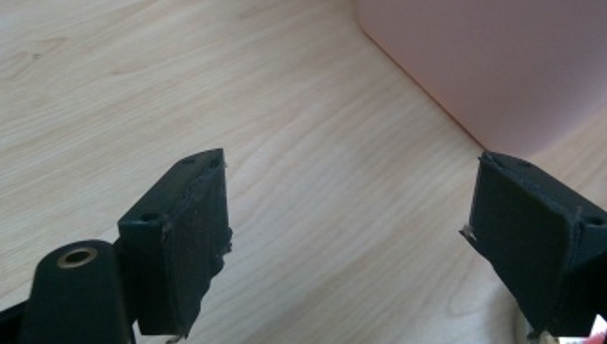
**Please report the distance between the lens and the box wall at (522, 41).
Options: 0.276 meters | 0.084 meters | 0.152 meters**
0.152 meters

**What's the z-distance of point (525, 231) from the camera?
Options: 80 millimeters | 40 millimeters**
80 millimeters

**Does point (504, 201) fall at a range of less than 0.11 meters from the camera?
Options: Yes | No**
Yes

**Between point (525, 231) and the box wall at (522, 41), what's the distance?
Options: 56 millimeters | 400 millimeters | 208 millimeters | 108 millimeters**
108 millimeters

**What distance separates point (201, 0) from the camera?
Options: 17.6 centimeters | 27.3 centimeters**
27.3 centimeters

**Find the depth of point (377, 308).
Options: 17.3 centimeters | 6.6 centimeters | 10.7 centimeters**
17.3 centimeters

